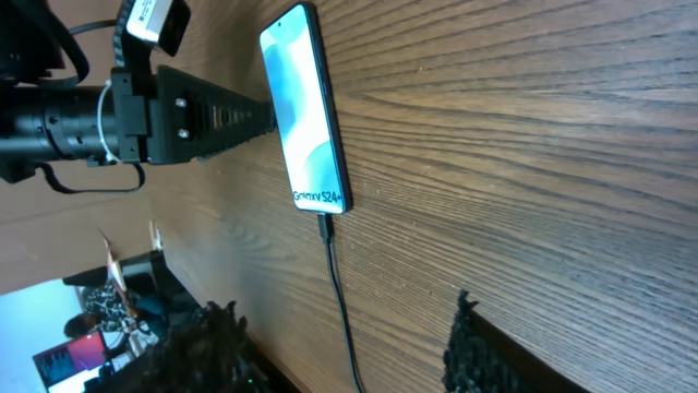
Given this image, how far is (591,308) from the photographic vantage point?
0.165 metres

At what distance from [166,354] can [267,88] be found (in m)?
0.297

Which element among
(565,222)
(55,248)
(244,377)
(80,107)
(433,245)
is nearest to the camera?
(565,222)

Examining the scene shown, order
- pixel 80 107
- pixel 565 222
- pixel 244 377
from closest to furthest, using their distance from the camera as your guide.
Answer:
pixel 565 222
pixel 80 107
pixel 244 377

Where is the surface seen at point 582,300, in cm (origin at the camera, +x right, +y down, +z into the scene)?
(11.3, 5.0, 16.7)

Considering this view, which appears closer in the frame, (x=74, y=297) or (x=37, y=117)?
(x=37, y=117)

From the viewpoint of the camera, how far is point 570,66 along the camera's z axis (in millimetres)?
147

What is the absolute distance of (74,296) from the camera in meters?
3.406

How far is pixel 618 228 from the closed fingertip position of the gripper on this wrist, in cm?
13.0

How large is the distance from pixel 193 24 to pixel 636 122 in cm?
44.8

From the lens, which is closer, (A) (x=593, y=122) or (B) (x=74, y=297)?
(A) (x=593, y=122)

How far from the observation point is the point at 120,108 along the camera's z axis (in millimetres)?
232

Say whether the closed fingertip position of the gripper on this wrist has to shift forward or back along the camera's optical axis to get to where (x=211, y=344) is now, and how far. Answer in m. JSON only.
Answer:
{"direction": "back", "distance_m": 0.018}

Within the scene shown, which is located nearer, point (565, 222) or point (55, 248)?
point (565, 222)

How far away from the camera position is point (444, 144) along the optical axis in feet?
0.666

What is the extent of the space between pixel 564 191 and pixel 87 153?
1.022 feet

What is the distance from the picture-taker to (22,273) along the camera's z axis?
734 millimetres

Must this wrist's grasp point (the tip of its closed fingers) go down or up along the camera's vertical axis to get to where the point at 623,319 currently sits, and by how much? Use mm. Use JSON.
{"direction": "down", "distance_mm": 21}

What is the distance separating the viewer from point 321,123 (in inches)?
10.56

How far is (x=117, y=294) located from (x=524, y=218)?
13.775ft

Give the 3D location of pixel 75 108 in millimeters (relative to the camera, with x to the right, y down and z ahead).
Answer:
(-192, -61, 249)

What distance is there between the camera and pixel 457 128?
194mm

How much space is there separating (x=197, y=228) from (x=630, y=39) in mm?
621

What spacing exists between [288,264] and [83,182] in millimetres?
664

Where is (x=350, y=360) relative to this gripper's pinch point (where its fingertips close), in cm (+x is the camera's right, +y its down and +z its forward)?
(0.5, 12.3, 24.1)

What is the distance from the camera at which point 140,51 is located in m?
0.263

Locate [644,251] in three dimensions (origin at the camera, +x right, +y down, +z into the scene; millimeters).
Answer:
(123, 23, 145)
